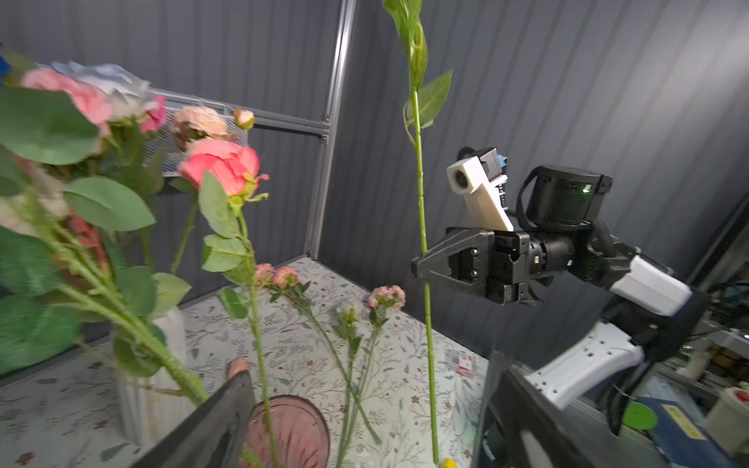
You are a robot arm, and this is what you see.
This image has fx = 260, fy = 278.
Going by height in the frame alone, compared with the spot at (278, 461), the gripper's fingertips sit higher.
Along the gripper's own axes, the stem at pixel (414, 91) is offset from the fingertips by 40 mm to the right, 89 mm up and 210 mm forward.
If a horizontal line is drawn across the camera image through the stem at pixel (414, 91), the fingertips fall below it.
